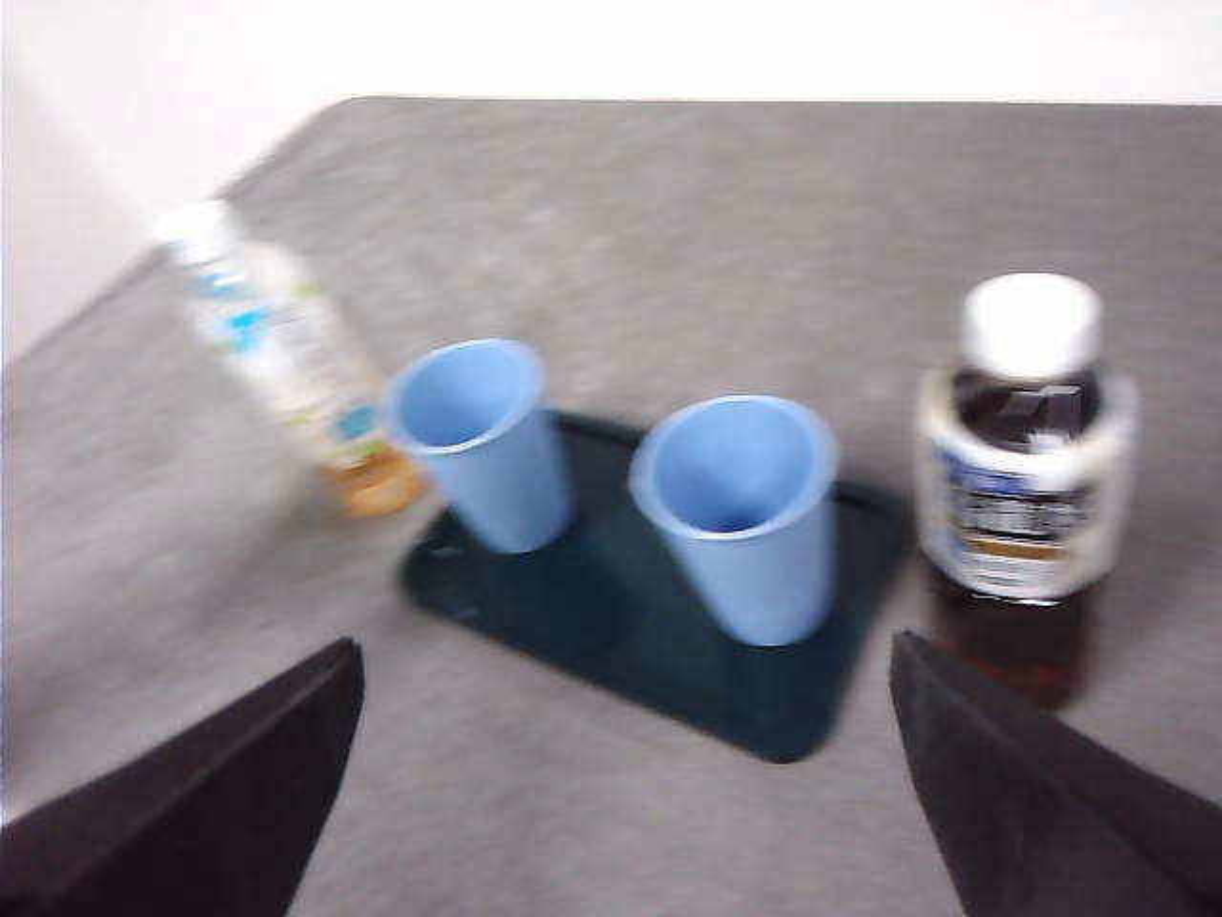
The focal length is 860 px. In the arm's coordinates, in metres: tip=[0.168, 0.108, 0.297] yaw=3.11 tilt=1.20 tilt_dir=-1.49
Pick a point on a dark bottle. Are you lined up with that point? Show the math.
Dark bottle: at (1018, 490)
Where the gripper would land if lowered vertically: below the picture
Gap right in the picture ≈ 0.092 m
Gap up in the picture ≈ 0.120 m
Picture right, in the arm's axes = (cos(yaw), sin(yaw)) = (cos(3.11), sin(3.11)) = (-1.000, 0.032)
Picture up, in the arm's axes = (-sin(yaw), cos(yaw)) = (-0.032, -1.000)
Move = gap right · picture right + gap up · picture up = 0.092 · (-1.000, 0.032) + 0.120 · (-0.032, -1.000) = (-0.096, -0.117) m
New position = tip + move = (0.168, 0.108) + (-0.096, -0.117) = (0.072, -0.009) m
Distance to move = √((-0.096)² + (-0.117)²) = 0.151 m
Lined up (within 0.02 m)? 0.151 ≥ 0.02, so no
